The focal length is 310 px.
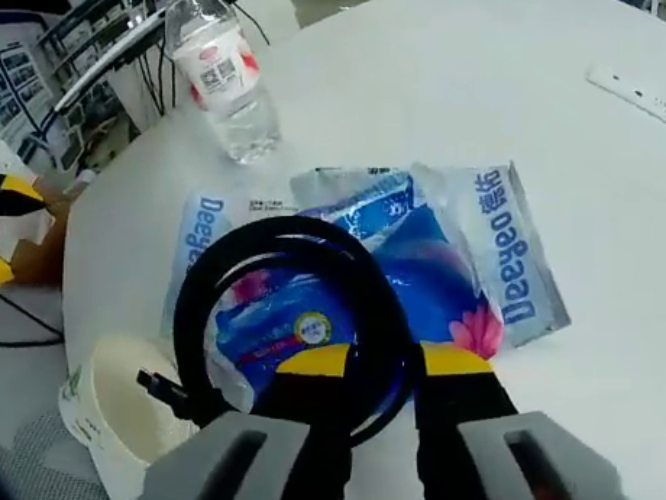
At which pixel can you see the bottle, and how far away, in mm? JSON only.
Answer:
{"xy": [217, 57], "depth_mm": 164}

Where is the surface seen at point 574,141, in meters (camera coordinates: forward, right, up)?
(0.162, 0.175, 0.075)

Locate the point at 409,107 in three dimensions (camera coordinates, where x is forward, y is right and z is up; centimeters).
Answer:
(22.7, 6.1, 11.7)

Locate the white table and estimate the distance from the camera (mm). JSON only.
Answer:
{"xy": [507, 57], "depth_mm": 236}

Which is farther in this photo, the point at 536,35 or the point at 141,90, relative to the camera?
the point at 141,90

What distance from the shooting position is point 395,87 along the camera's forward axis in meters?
0.249

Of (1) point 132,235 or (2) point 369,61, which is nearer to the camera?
(1) point 132,235

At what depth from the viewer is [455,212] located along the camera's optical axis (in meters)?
0.152

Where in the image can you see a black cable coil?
(275, 234)

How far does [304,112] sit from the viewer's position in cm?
26.5

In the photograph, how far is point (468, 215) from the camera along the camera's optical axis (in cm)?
14.9

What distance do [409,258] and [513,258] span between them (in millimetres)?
50

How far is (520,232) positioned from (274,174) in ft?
0.580

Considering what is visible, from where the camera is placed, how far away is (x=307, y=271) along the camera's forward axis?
5.33 inches

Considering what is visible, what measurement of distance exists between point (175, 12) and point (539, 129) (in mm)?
275

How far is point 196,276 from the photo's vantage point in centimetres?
13.0

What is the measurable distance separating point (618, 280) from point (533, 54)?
270mm

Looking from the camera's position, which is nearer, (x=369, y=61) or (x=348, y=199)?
(x=348, y=199)

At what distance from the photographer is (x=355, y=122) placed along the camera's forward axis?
236 mm

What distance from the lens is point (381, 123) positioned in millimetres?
225
